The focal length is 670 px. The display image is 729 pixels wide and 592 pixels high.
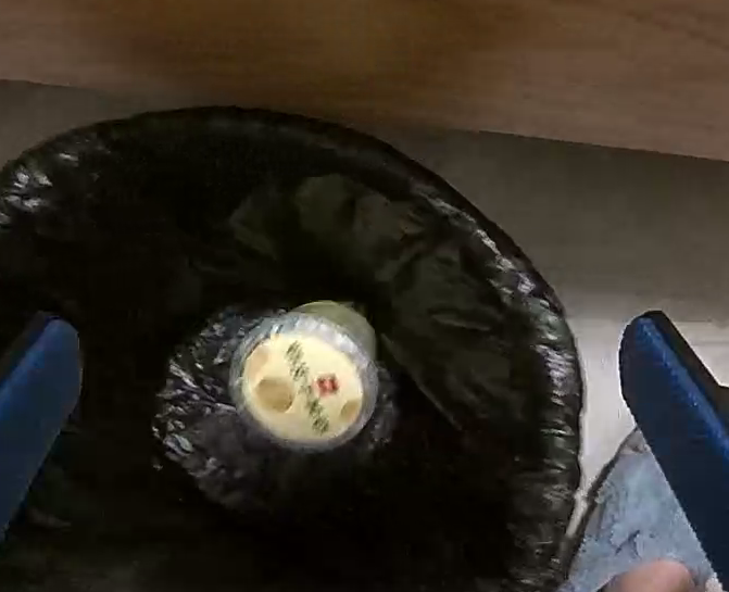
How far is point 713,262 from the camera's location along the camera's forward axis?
524 mm

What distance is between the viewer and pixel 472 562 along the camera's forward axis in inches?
11.04

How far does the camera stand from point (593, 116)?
24.1 centimetres

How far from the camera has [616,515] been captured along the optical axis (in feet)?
1.485

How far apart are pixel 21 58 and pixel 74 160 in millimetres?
50

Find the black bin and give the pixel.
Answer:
(249, 430)

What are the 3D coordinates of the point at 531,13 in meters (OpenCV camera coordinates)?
(0.047, -0.077, 0.171)

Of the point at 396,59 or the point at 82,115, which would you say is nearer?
the point at 396,59

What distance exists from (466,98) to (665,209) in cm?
36.3

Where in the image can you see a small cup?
(305, 392)

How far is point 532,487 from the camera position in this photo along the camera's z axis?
0.847 ft

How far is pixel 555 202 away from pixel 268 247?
0.255m

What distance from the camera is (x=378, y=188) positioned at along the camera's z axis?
0.905ft

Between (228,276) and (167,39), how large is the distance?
21.3cm

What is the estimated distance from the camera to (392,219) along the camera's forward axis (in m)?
0.296

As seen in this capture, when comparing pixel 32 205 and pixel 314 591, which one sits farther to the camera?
pixel 314 591

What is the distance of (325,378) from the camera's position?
1.299ft

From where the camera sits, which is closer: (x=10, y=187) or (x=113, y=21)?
(x=113, y=21)

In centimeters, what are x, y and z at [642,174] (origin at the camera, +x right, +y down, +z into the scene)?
(23.6, -9.4, 52.7)
